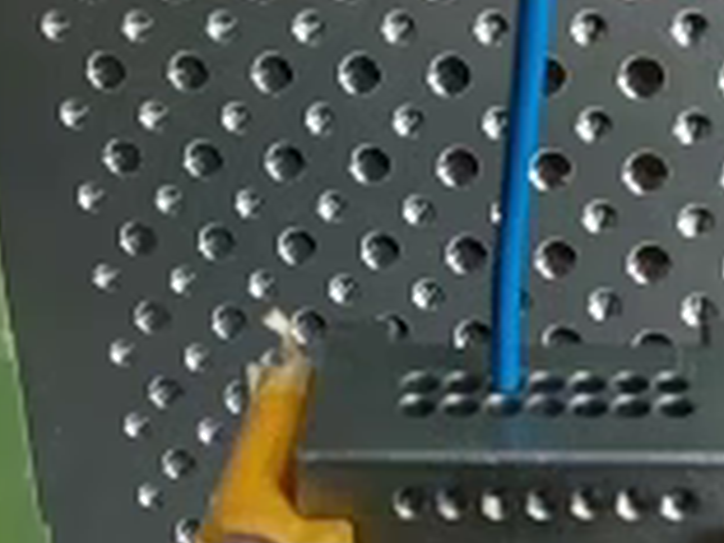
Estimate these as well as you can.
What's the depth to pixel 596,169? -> around 28.1 cm
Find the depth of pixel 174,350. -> around 34.0 cm
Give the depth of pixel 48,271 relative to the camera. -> around 34.5 cm
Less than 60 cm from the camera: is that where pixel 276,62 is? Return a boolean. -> true
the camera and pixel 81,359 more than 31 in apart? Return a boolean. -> false
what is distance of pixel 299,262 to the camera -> around 31.8 cm
